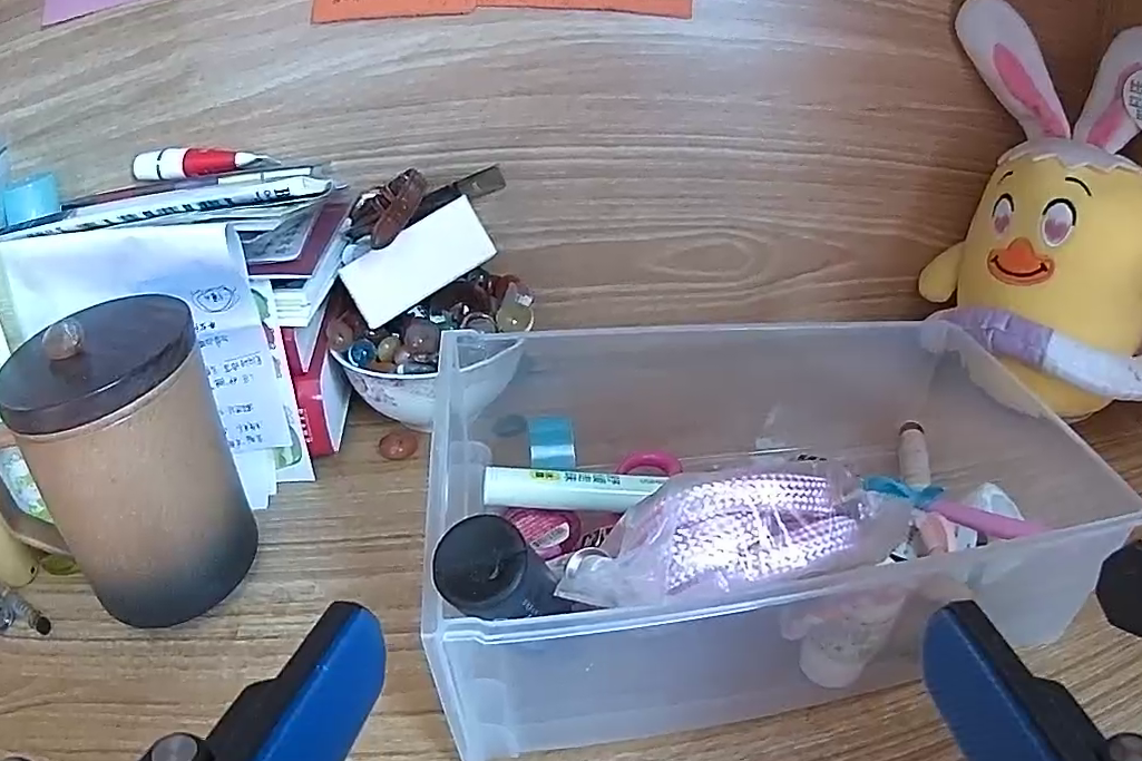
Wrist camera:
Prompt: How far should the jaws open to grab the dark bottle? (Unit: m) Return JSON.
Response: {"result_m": 0.030}

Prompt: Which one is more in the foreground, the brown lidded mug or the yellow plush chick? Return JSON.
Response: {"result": "brown lidded mug"}

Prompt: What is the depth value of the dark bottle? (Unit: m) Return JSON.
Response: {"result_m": 0.163}

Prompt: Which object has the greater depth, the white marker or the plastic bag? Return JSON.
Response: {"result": "white marker"}

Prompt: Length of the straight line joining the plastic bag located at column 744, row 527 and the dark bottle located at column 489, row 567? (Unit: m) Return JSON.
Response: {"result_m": 0.064}

